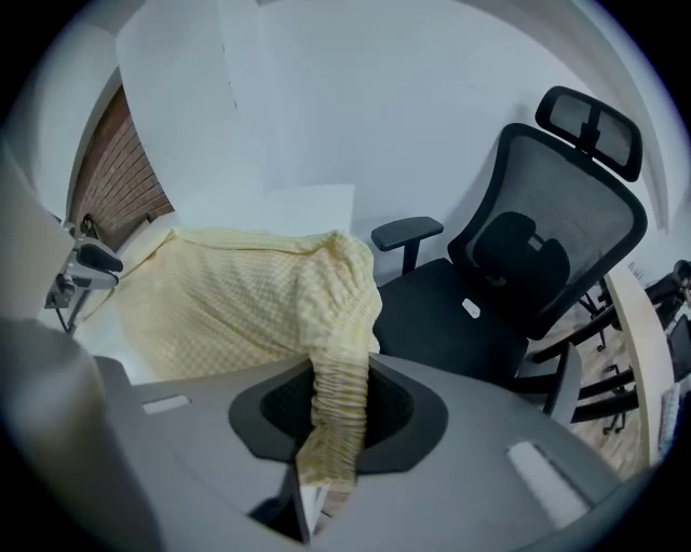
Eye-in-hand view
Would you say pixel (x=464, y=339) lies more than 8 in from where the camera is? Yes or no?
yes
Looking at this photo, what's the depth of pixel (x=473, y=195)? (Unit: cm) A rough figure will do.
49 cm
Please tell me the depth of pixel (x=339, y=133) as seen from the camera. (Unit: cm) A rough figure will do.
41 cm
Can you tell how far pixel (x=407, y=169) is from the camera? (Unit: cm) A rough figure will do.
47 cm
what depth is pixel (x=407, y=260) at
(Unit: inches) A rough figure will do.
22 in
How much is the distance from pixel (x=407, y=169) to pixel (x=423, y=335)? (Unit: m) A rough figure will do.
0.53 m
